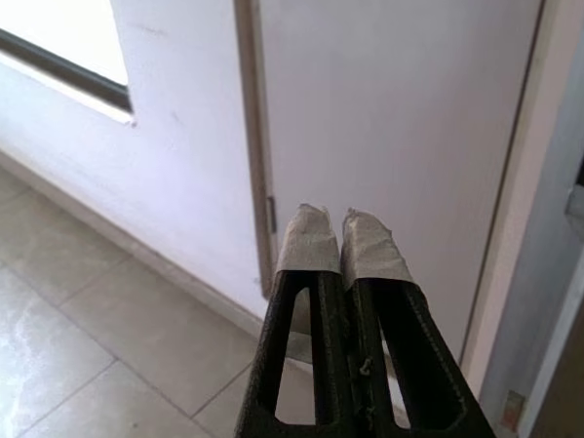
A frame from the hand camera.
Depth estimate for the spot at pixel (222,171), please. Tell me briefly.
Around 138 cm.
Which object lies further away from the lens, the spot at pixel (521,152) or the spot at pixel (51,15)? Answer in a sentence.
The spot at pixel (51,15) is more distant.
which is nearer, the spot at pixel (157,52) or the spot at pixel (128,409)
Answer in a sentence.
The nearer one is the spot at pixel (157,52).
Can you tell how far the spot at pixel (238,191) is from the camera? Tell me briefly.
139 cm from the camera.
